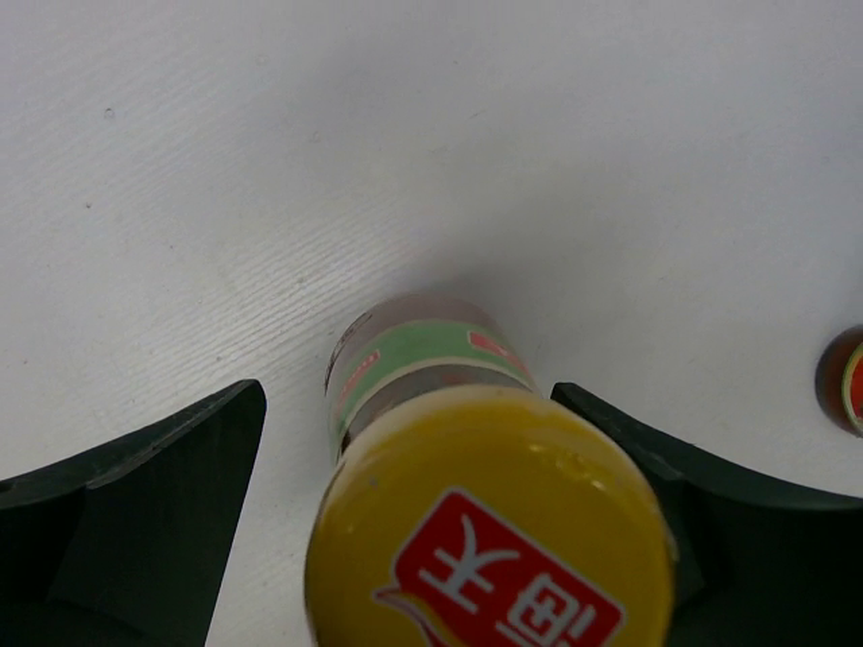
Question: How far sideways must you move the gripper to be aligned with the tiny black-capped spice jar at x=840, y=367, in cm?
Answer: 19.0 centimetres to the right

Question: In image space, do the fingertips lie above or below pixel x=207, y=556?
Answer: above

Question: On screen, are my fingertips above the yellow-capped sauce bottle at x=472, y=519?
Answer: yes

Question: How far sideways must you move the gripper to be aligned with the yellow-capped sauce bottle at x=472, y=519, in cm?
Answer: 1.0 centimetres to the right

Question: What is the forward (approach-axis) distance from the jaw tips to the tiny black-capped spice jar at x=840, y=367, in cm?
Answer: ~5.4 centimetres

